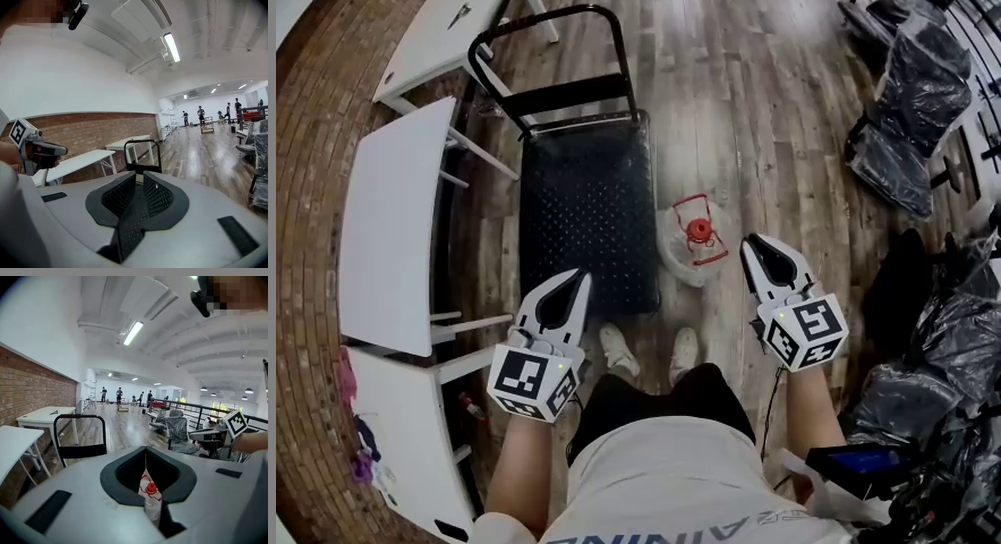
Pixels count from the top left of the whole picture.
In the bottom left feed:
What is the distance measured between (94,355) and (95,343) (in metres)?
0.572

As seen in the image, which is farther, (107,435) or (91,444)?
(107,435)

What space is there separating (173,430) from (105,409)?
4225 mm

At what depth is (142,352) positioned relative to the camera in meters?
3.513

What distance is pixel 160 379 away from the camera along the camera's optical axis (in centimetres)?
411.3

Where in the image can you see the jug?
(150, 499)

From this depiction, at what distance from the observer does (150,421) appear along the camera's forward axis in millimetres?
3355

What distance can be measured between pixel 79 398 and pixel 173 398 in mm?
4874

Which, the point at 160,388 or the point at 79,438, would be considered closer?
the point at 79,438

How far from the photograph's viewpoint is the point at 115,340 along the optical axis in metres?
2.190

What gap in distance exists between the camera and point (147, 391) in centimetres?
493.5

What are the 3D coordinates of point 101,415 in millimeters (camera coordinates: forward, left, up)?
(3592, 1498, -255)

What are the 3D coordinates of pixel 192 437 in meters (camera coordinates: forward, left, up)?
(0.223, -0.200, -0.098)

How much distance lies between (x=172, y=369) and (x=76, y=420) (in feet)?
18.011

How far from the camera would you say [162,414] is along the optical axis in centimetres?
254.0

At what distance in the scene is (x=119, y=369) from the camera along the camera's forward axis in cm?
337.1

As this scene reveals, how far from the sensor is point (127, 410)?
16.140 ft

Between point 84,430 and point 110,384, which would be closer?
point 84,430
